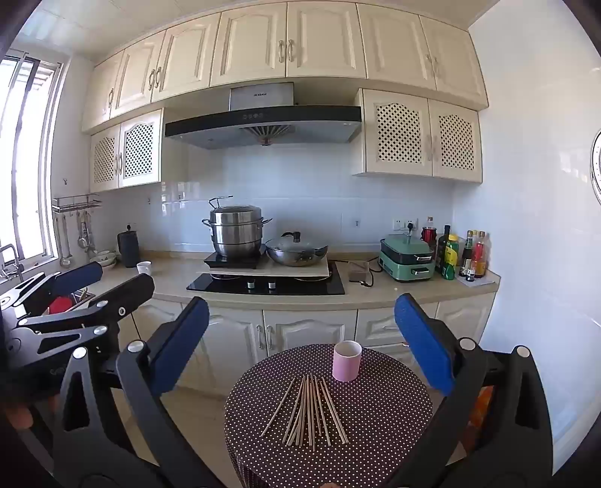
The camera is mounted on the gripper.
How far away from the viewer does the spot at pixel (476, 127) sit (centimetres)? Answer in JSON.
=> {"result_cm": 96.5}
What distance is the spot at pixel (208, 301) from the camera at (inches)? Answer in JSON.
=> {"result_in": 36.9}
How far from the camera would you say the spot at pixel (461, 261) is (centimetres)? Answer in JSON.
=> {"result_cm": 105.3}
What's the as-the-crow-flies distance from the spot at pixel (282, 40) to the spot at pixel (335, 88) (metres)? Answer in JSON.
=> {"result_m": 0.366}
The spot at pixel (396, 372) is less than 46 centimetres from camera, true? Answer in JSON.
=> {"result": false}
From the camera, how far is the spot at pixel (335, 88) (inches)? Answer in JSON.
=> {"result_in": 38.9}
